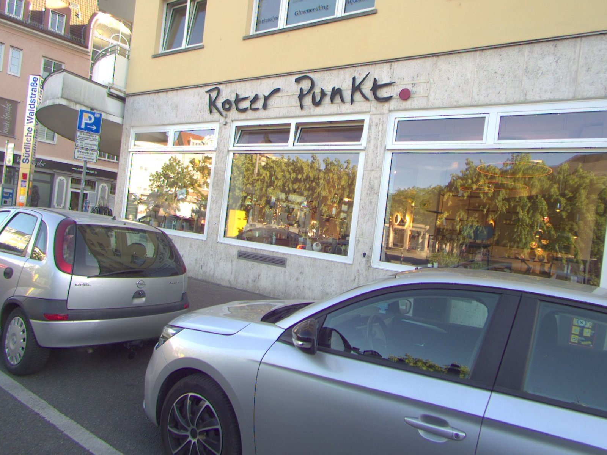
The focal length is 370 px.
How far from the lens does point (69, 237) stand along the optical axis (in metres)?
3.40

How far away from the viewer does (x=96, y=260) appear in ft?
12.3

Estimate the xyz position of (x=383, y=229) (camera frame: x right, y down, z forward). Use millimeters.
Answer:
(1372, 38, 6366)

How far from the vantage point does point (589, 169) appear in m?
8.39

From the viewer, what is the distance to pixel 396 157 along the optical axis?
22.1 ft

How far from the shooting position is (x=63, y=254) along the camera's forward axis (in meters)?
3.28

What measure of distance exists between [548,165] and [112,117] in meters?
10.2

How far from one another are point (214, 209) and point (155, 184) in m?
3.63

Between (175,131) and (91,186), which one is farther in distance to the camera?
(91,186)

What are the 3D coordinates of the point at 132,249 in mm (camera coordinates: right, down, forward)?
(-1706, 210, 3762)

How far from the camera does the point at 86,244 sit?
11.4ft

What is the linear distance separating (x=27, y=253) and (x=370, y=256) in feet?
15.6

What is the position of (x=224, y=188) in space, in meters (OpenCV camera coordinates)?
(-1.74, -0.83, 8.33)

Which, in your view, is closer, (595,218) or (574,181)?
(595,218)

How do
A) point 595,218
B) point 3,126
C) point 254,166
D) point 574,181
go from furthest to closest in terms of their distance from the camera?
point 3,126
point 254,166
point 574,181
point 595,218

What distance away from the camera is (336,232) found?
13015mm

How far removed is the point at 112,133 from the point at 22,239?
9.15 metres

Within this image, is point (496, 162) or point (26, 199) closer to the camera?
point (496, 162)

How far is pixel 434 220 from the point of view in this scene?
36.7 feet

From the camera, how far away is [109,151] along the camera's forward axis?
15713 mm

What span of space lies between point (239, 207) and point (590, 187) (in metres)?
8.05

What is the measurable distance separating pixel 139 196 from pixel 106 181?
18476mm

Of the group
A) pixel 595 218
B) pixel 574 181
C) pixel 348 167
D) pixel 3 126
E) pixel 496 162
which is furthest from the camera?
pixel 3 126
